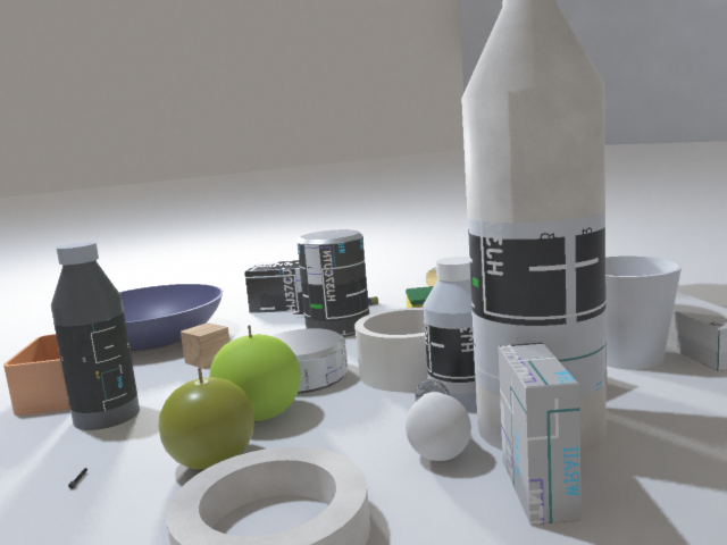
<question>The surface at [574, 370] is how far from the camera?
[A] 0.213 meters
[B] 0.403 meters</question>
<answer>B</answer>
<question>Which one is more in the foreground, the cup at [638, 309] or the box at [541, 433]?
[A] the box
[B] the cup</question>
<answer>A</answer>
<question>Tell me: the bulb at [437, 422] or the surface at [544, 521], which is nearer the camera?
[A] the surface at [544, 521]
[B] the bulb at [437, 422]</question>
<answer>A</answer>
